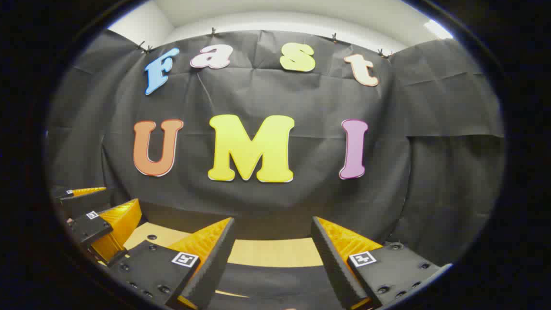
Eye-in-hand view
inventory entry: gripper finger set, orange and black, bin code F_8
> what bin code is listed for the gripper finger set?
the gripper finger set is listed under bin code F_8.
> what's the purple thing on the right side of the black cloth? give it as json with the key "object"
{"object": "letter i"}
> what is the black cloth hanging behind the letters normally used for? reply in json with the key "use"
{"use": "as a plain backdrop"}
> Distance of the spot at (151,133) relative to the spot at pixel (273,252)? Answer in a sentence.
They're about 81.7 cm apart.
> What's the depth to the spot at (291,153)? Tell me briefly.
Approximately 64.3 cm.
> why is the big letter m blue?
it's not blue, it's yellow
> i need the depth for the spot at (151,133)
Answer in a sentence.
It's 54.3 cm away.
